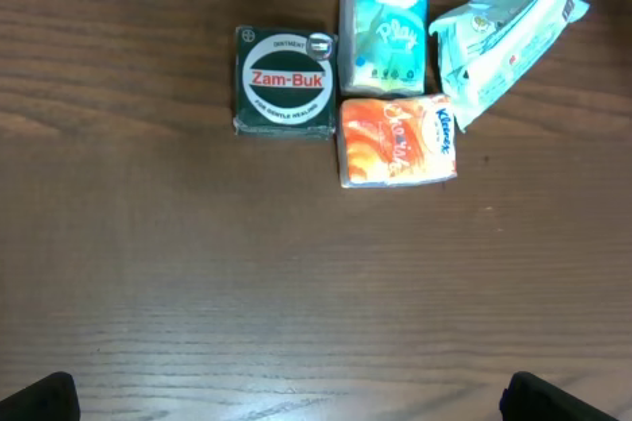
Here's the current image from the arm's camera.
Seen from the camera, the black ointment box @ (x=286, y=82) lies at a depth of 10.6 in.
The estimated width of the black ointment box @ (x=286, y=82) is 2.4 in.
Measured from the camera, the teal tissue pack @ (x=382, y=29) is 10.5 in away.
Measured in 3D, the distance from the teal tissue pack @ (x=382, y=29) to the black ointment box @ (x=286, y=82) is 2.7 in.
